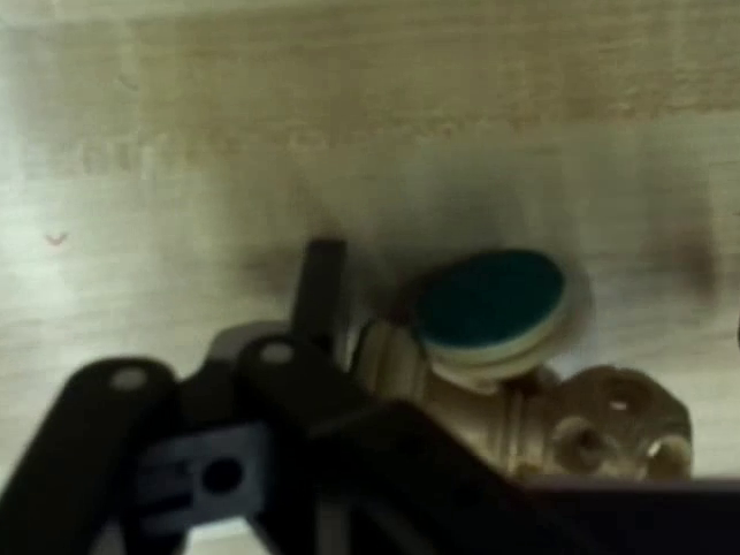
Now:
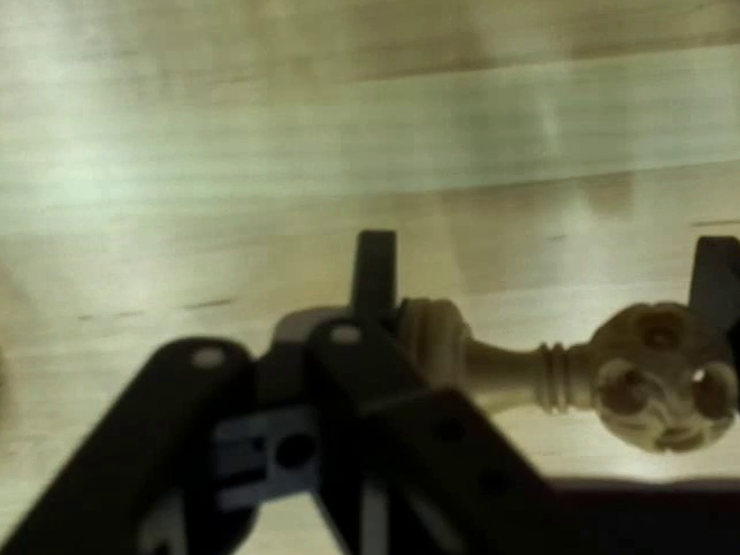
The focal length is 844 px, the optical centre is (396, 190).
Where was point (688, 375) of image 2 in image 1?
moved
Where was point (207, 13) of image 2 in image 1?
out of view
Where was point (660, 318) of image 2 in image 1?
moved
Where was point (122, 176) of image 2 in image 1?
out of view
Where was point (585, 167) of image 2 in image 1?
hidden
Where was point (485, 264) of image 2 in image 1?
out of view
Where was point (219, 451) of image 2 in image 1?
on the gripper
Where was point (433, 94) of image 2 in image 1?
hidden
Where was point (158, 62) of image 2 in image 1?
out of view
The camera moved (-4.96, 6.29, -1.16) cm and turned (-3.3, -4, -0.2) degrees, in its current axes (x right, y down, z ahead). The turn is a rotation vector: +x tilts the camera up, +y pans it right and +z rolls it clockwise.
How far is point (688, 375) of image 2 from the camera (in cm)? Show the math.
Match in image 1: it moved, so can't triangulate
Estimated depth ≈ 13.5 cm
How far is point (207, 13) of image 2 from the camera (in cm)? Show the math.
Match in image 1: out of view, so can't triangulate
Estimated depth ≈ 17.5 cm
